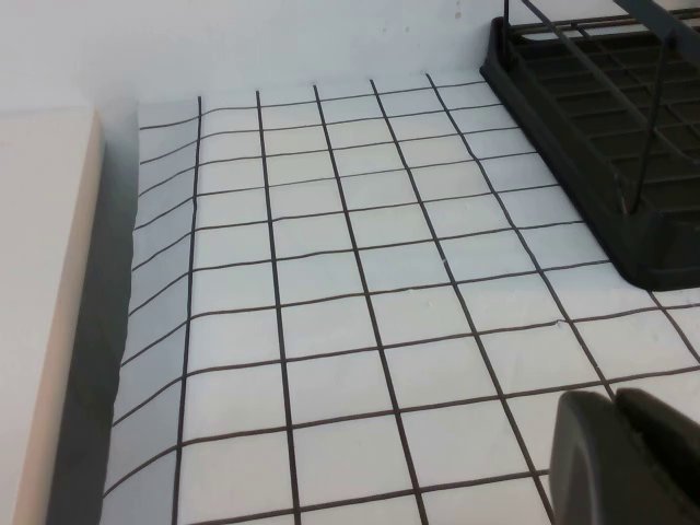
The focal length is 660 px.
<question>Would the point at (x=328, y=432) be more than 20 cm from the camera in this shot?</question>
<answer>Yes.</answer>
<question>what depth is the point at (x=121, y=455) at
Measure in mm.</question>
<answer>Roughly 356 mm.</answer>
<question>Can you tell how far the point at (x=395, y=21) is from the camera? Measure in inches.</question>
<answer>That's 24.6 in.</answer>
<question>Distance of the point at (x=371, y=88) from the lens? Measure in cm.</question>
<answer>66.1 cm from the camera.</answer>
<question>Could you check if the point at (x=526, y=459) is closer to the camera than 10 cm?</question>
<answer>No.</answer>
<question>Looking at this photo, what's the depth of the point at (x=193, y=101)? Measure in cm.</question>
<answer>The camera is 64.1 cm from the point at (x=193, y=101).</answer>
